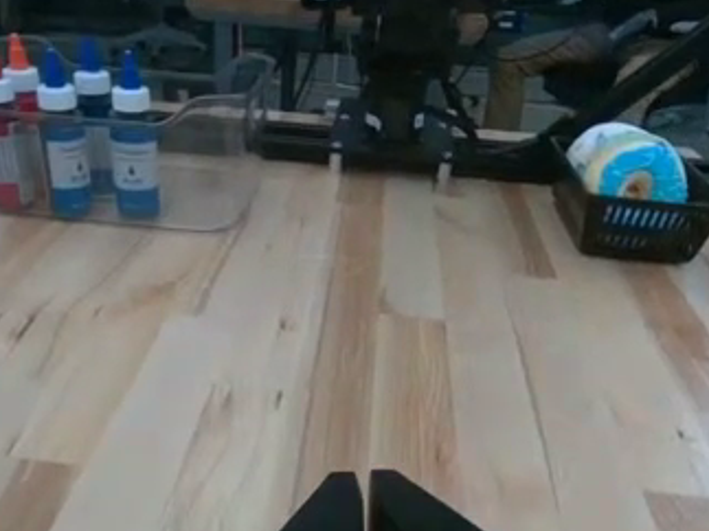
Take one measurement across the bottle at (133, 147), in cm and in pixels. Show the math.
Real size ≈ 12.1 cm
Opposite edges: (130, 53), (137, 218)
Size in pixels = sqrt((137 - 130)^2 + (218 - 53)^2) = 165 px
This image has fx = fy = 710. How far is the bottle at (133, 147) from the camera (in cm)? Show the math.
Distance = focal length * real size / size in pixels = 710 * 12.1 / 165 = 52.1 cm
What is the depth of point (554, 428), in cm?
37.8
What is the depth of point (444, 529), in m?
0.082
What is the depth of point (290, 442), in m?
0.357
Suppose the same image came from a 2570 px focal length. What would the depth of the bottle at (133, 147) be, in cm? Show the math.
Distance = focal length * real size / size in pixels = 2570 * 12.1 / 165 = 188.5 cm
